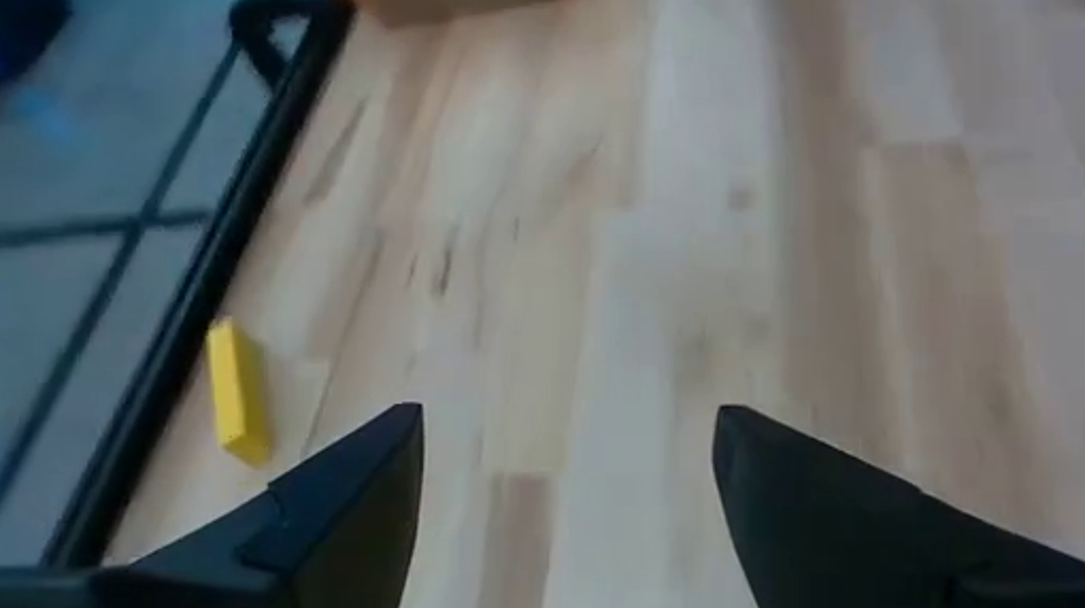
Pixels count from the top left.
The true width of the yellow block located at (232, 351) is 27 mm.
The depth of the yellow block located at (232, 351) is 368 mm.
